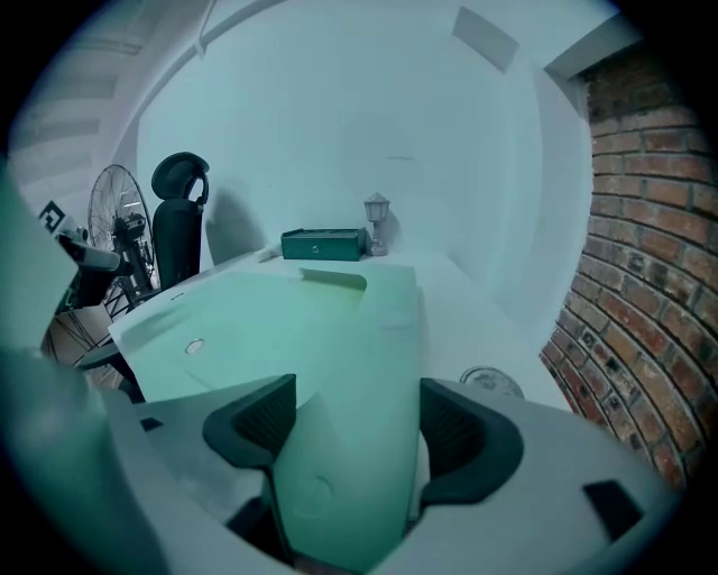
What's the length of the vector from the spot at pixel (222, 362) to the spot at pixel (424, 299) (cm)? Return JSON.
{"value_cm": 28.2}
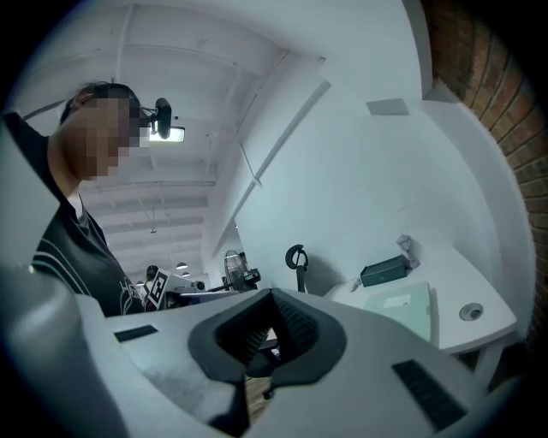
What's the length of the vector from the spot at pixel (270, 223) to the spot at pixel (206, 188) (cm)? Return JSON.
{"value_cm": 260.6}
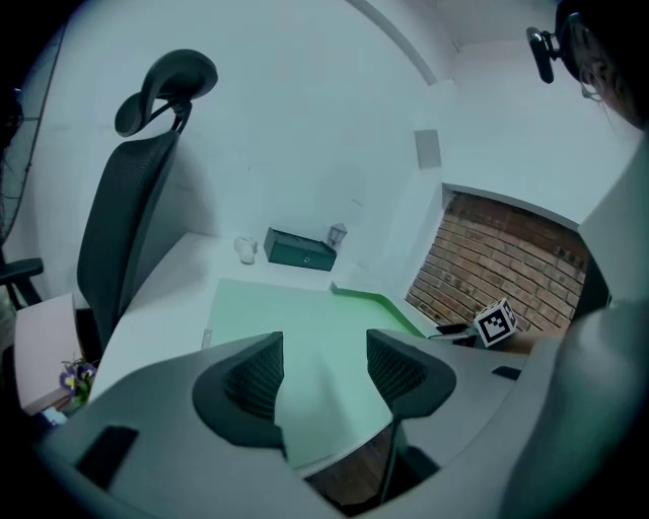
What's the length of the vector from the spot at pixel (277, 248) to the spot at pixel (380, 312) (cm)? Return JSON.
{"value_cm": 35.9}
